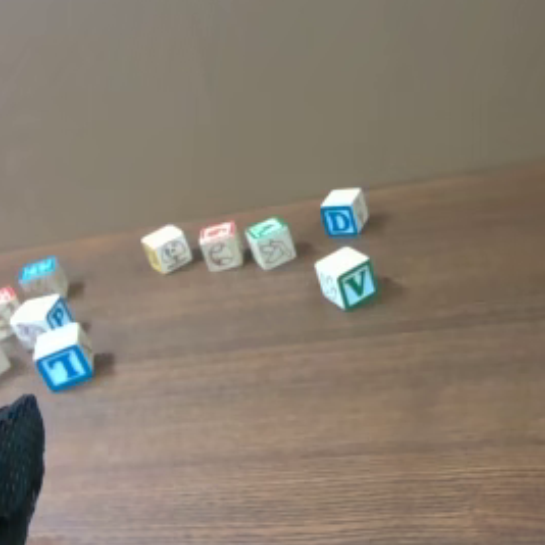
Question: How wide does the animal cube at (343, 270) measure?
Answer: Approximately 3.6 centimetres

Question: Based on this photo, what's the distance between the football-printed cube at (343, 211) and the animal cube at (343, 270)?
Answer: Approximately 10.0 centimetres

